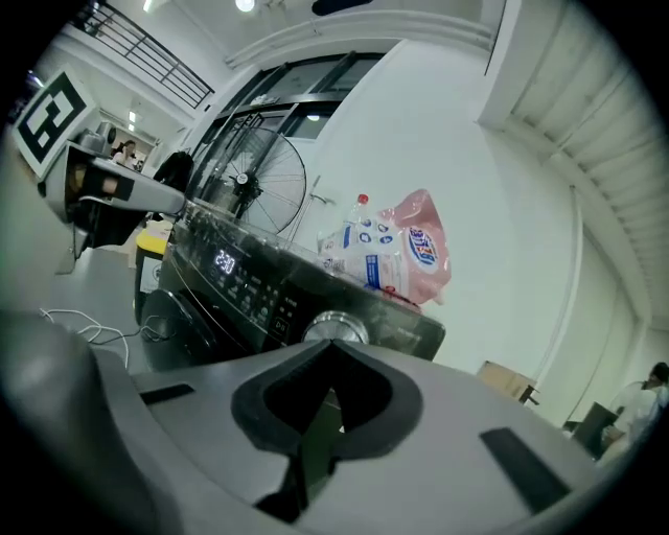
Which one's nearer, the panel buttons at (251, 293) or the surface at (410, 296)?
Going with the panel buttons at (251, 293).

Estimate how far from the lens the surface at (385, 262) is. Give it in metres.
Roughly 0.242 m.

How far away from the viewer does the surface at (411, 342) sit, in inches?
5.5 in from the camera.

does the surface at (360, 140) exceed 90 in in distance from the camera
No.

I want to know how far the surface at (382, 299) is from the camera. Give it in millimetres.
Estimated at 150 mm.

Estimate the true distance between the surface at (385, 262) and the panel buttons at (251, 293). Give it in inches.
Straight line: 7.7 in.

